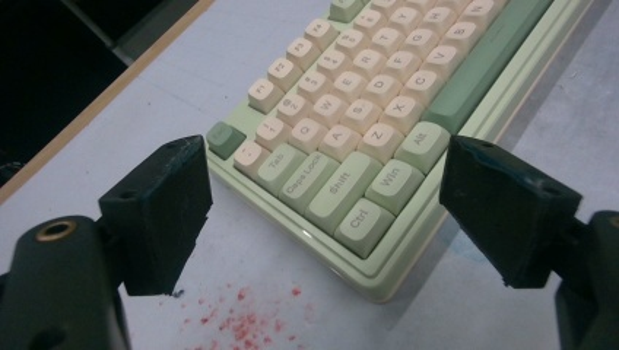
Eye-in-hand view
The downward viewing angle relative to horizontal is 50 degrees.
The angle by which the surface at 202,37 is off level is 0 degrees.
